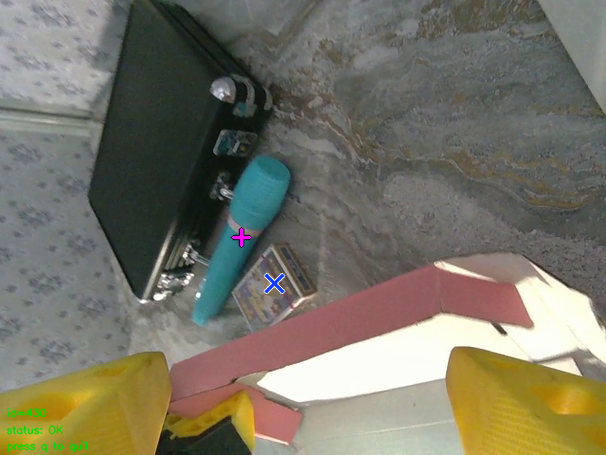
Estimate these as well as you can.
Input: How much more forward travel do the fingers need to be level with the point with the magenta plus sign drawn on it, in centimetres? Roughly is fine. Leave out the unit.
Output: 25
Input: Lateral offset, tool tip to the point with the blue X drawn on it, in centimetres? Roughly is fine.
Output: left 3
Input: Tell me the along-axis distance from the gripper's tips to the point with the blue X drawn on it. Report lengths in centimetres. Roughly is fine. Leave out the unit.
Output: 22
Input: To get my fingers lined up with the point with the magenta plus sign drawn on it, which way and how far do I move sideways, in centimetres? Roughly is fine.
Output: left 6
